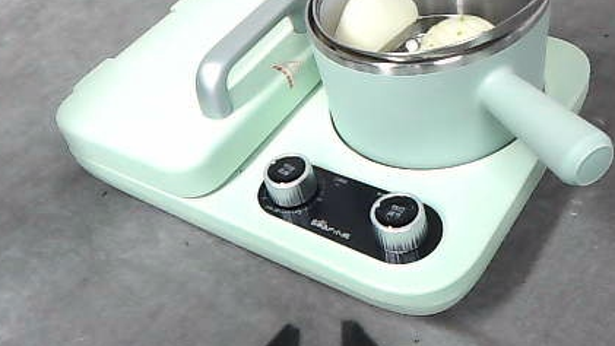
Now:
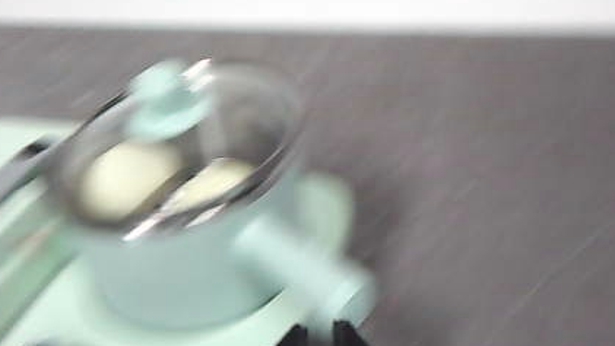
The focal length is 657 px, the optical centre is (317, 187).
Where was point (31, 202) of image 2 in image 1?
[288, 33]
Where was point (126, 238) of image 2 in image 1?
[379, 71]
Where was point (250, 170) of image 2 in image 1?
[500, 19]
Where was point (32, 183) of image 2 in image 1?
[290, 16]
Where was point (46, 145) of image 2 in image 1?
out of view
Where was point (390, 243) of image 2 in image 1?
out of view
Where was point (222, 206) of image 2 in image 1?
[472, 50]
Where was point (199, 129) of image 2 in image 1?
out of view
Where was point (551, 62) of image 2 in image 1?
out of view
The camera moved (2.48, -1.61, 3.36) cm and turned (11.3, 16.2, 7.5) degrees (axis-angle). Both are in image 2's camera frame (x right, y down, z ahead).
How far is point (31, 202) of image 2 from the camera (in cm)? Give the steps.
In image 1: (288, 33)
Lens distortion: small
With the camera's turn undone = (288, 33) rotated by (-11.3, -16.2, -7.5) degrees = (85, 179)
Disparity in x = 85 - 31 = 54 px
Pixels from centre = 85 - 317 = -232 px
Depth = (focal length * move right - pixels from centre * move ahead) / disparity = (657 * 2.48 - (-232) * 3.36) / 54 = (1629.36 - (-779.52)) / 54 = 2408.88 / 54 = 44.6 cm
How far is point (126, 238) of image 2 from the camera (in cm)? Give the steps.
In image 1: (379, 71)
Lens distortion: small
With the camera's turn undone = (379, 71) rotated by (-11.3, -16.2, -7.5) degrees = (185, 207)
Disparity in x = 185 - 126 = 59 px
Pixels from centre = 185 - 317 = -132 px
Depth = (focal length * move right - pixels from centre * move ahead) / disparity = (657 * 2.48 - (-132) * 3.36) / 59 = (1629.36 - (-443.52)) / 59 = 2072.88 / 59 = 35.1 cm
